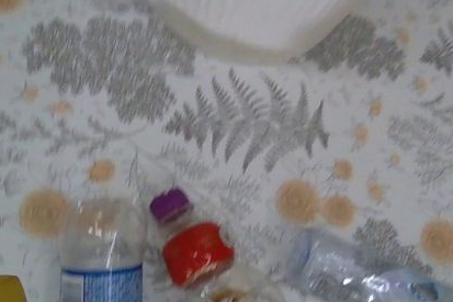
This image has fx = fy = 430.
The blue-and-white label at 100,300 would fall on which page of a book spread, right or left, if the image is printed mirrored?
Right
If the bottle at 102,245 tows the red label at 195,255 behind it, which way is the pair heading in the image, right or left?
Left
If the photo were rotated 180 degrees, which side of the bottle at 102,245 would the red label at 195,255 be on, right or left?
Left
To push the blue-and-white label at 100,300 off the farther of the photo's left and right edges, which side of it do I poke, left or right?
Left
